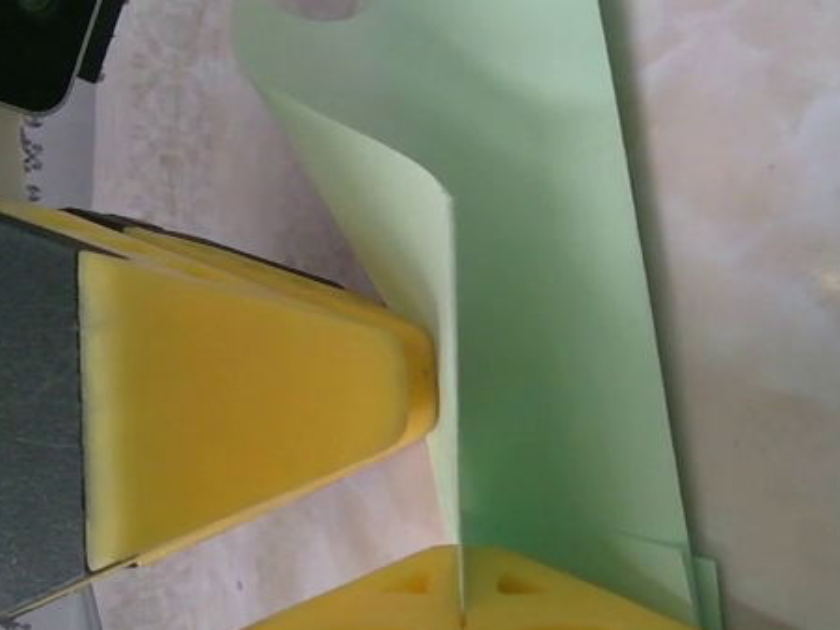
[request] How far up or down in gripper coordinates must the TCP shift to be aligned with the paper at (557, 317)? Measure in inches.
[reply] It's 1.2 in up in the gripper's frame.
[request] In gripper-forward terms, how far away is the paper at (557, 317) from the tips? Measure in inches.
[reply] That'd be 0.6 in.
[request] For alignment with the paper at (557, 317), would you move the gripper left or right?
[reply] That's right.
